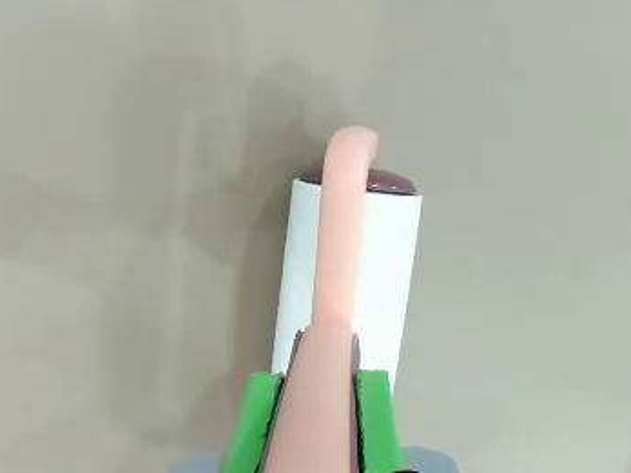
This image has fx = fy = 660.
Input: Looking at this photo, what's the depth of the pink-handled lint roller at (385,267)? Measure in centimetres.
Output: 20.8 cm
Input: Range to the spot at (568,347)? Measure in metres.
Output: 0.354 m
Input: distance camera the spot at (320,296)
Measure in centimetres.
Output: 17.7 cm
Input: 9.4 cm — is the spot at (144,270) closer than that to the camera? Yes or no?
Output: no
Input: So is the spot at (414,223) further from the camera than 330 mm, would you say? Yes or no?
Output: no
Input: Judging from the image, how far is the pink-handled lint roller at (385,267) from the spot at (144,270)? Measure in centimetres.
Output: 7.8 cm
